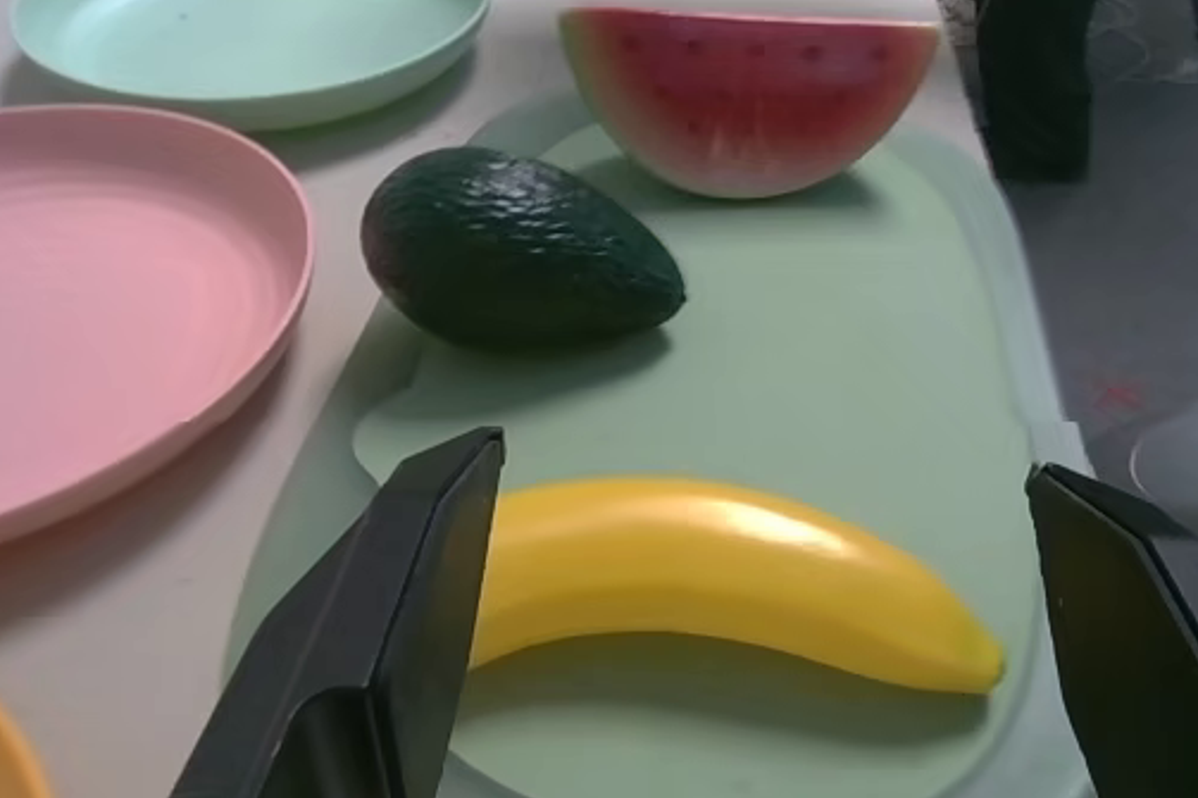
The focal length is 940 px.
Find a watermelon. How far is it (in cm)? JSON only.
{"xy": [739, 106], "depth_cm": 30.7}
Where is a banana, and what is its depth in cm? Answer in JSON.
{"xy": [610, 556], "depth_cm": 19.4}
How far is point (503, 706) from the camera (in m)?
0.208
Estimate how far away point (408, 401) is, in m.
0.269
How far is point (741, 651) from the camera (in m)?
0.215
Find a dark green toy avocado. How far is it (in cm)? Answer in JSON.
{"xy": [494, 248], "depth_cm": 24.7}
